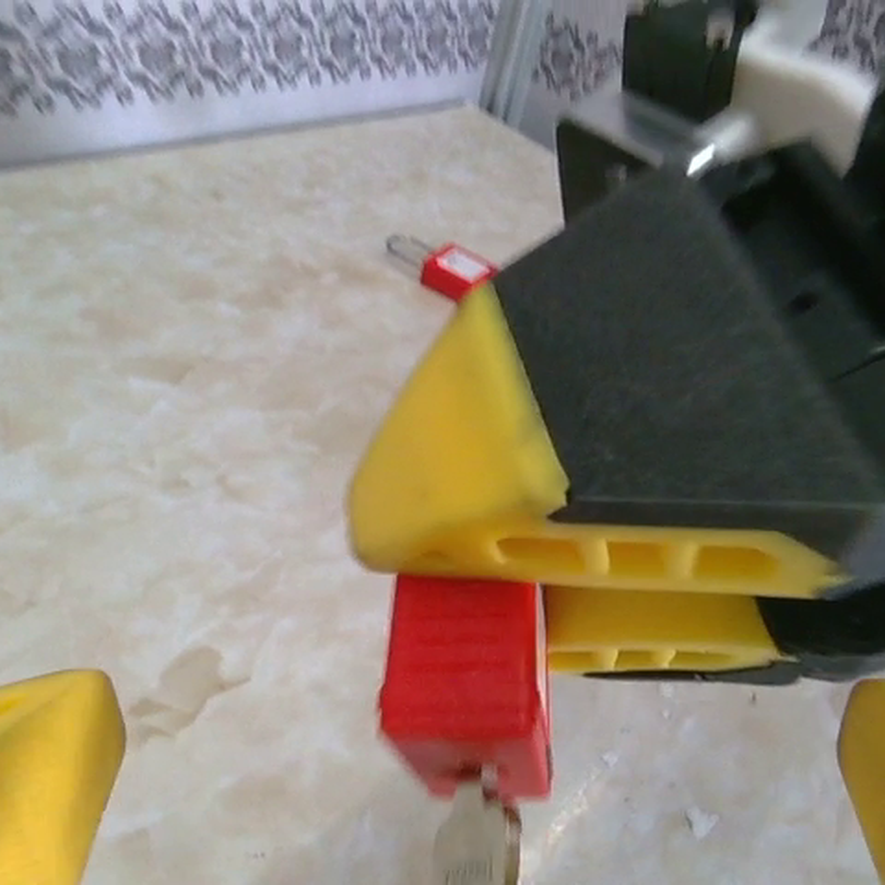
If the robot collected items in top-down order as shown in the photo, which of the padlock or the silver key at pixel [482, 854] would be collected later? The silver key.
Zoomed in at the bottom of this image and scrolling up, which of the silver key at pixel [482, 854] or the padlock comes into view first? The silver key.
